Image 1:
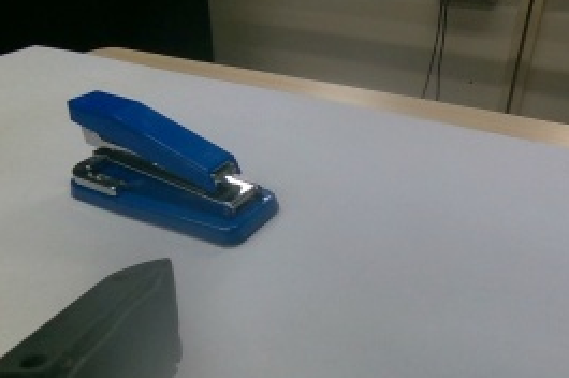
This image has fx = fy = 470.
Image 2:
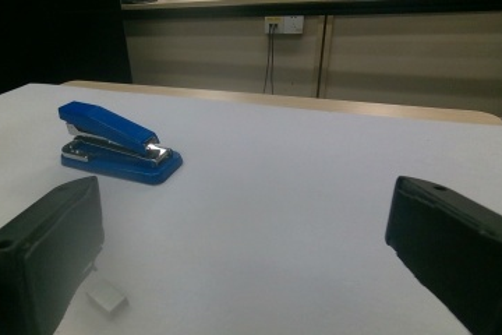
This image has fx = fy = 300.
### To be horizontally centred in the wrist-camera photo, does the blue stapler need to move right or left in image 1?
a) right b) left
a

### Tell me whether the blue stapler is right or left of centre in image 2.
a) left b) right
a

